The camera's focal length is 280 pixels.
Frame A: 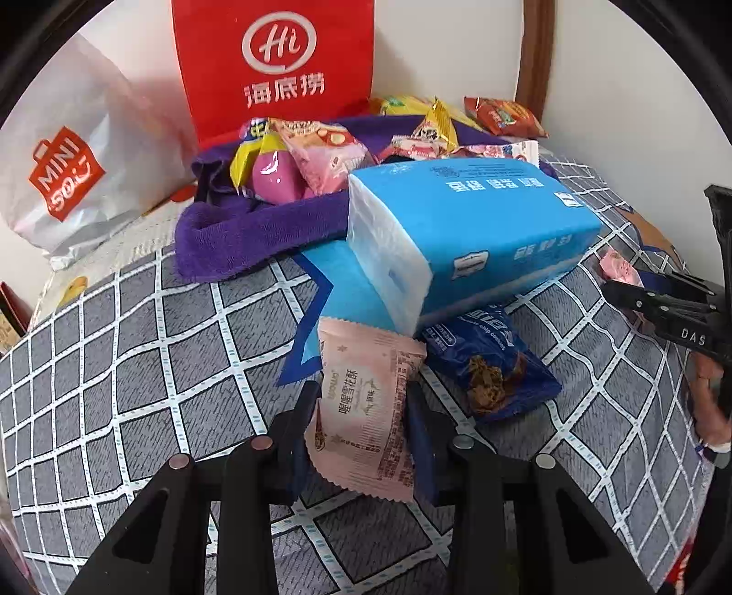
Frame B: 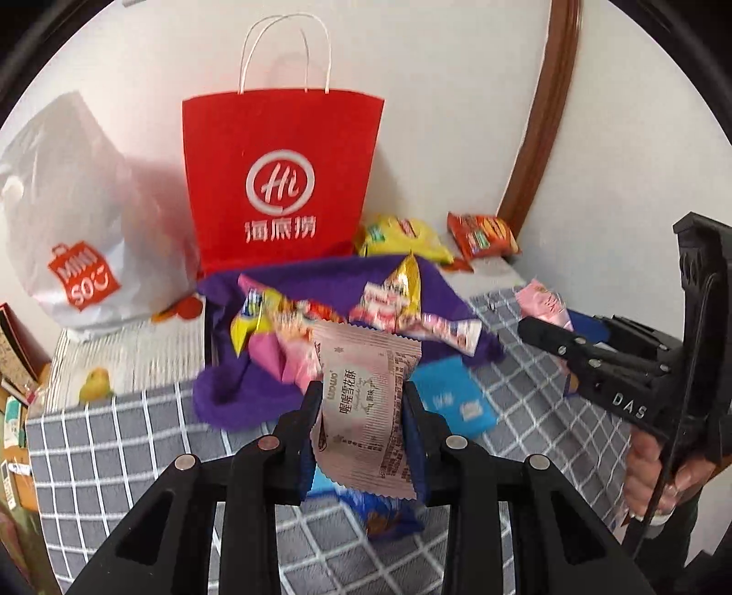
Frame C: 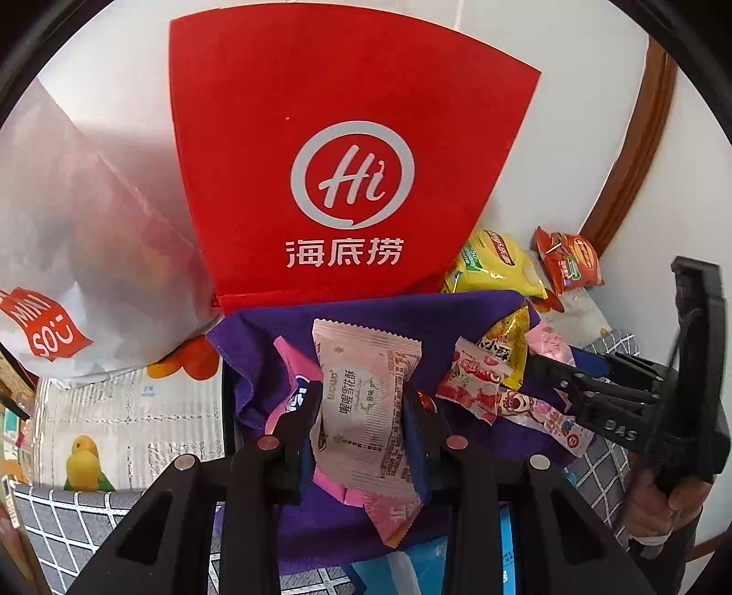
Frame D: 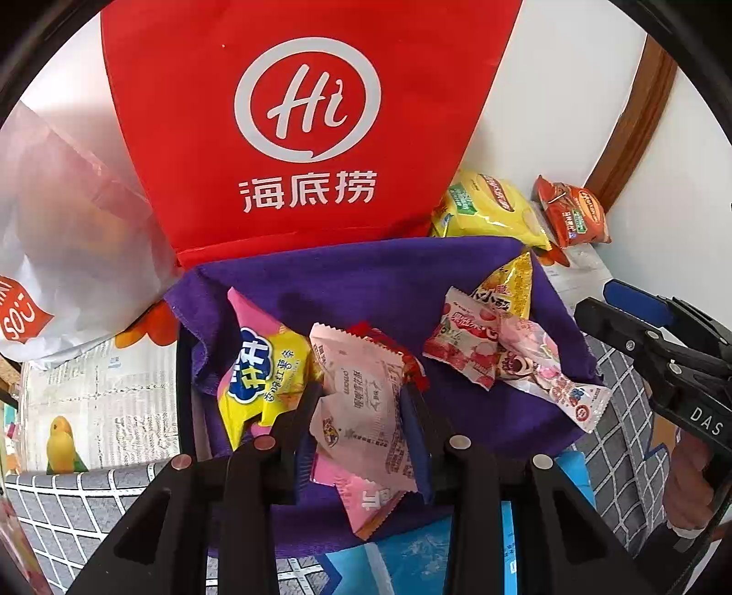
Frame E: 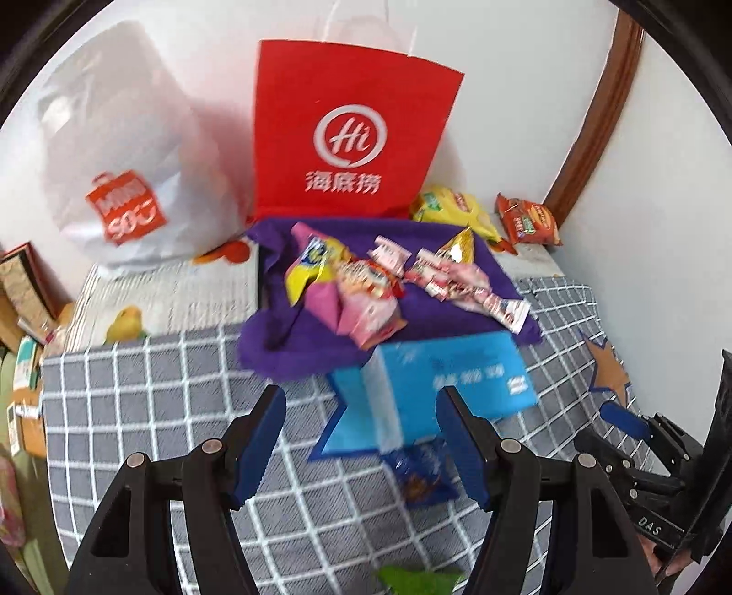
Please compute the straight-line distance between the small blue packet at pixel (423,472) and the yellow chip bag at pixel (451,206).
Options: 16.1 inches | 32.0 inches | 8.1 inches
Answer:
16.1 inches
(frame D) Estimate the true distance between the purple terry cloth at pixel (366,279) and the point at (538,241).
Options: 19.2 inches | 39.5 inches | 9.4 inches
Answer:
9.4 inches
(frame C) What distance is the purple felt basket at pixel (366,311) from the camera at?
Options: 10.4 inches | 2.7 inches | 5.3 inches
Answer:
10.4 inches
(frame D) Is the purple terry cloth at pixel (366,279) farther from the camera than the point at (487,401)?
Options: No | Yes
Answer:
Yes
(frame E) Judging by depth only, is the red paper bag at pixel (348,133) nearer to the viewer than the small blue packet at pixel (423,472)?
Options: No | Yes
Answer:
No
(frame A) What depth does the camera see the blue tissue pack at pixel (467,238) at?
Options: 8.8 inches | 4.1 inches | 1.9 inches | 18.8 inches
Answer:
4.1 inches
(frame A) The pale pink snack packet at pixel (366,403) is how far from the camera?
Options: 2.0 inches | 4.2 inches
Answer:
4.2 inches
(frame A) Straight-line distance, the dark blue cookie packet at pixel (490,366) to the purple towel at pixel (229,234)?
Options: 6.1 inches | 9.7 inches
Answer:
6.1 inches
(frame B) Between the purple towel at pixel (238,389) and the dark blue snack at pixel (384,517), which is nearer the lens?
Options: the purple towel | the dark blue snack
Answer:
the dark blue snack
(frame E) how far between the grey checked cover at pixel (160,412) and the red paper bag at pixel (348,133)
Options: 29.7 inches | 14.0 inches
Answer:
14.0 inches
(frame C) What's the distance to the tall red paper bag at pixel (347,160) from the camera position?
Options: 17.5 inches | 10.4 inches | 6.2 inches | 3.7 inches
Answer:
6.2 inches
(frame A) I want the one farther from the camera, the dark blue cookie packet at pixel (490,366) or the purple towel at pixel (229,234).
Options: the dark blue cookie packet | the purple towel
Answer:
the purple towel
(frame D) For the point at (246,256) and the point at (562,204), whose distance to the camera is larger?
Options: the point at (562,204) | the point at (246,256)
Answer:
the point at (562,204)
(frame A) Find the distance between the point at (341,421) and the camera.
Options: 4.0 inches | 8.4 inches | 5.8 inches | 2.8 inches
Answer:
4.0 inches
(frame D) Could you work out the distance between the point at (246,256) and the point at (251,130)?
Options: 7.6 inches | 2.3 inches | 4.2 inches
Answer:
4.2 inches
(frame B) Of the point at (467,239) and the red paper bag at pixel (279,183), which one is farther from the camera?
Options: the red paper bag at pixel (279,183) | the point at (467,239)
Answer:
the point at (467,239)
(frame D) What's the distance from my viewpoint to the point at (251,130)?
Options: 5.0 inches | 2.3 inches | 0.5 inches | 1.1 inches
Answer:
5.0 inches
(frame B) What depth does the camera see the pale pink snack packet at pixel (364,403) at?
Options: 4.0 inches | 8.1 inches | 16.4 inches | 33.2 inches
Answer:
4.0 inches
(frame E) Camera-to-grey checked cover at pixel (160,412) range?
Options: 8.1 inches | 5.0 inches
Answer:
8.1 inches
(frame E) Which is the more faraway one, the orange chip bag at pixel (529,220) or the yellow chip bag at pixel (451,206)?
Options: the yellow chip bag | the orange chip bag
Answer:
the orange chip bag
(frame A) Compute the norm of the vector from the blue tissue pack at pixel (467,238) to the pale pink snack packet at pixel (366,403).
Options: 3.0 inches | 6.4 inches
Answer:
3.0 inches
